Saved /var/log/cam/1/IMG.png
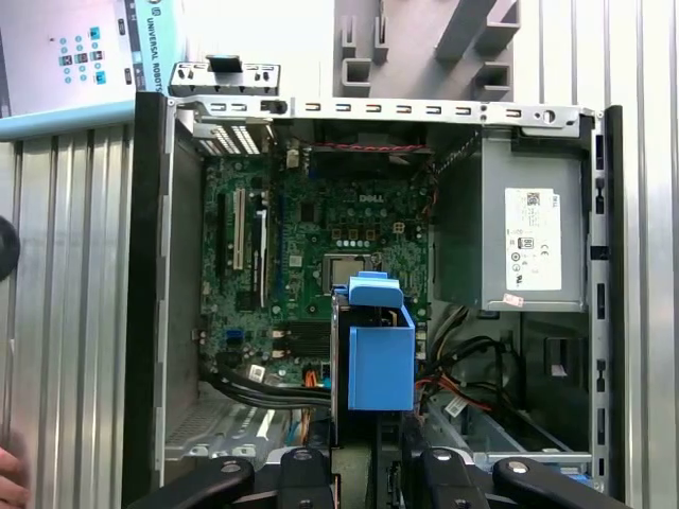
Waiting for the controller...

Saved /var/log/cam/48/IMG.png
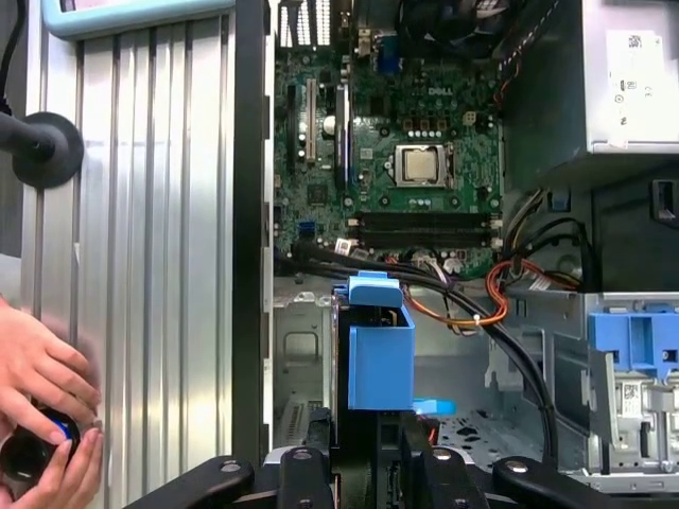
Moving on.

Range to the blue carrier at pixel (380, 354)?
around 0.125 m

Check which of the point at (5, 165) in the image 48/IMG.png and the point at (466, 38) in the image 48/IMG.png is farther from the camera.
the point at (5, 165) in the image 48/IMG.png

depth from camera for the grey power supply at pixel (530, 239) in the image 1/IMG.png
around 0.318 m

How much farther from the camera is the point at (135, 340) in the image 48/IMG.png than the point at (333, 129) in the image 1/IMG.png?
0.133 m

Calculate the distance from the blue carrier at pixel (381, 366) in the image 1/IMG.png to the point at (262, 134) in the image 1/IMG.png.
around 0.306 m

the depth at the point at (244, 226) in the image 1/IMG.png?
around 0.448 m

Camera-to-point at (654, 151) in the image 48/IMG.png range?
around 0.310 m

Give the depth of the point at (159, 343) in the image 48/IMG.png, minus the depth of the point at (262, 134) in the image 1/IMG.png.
0.070 m

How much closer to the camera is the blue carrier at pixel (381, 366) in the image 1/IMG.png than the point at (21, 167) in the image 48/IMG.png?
0.321 m

